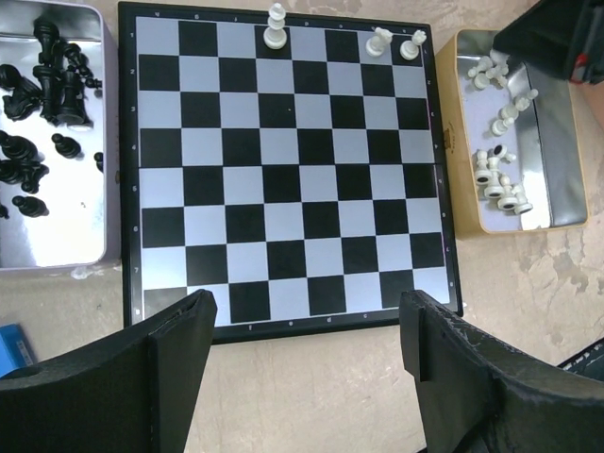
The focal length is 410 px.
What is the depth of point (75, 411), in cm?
6.6
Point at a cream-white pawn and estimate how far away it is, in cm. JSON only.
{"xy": [506, 203], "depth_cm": 38.8}
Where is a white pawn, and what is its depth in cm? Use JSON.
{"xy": [409, 47], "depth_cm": 37.8}
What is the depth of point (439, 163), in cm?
37.8
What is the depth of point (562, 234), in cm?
41.9
